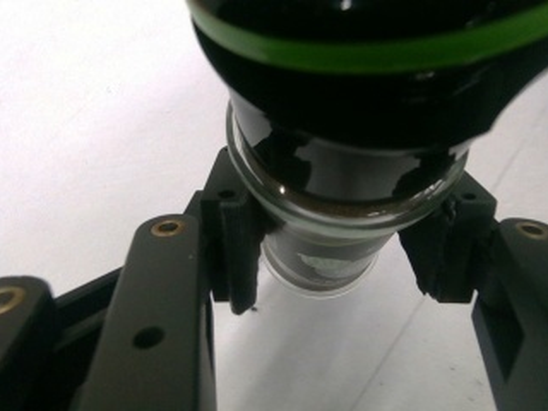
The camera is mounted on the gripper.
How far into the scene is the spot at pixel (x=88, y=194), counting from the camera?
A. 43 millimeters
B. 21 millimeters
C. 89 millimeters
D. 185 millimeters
D

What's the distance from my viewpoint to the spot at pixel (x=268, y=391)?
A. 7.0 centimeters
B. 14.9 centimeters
B

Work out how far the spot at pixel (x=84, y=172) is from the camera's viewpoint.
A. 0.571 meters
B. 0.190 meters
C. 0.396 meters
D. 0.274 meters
B

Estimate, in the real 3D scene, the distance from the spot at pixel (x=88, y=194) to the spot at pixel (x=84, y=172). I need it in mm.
13 millimeters

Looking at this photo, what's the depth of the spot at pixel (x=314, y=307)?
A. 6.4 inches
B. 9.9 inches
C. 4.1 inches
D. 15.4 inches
A

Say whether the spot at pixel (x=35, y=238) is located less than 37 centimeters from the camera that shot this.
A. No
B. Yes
B

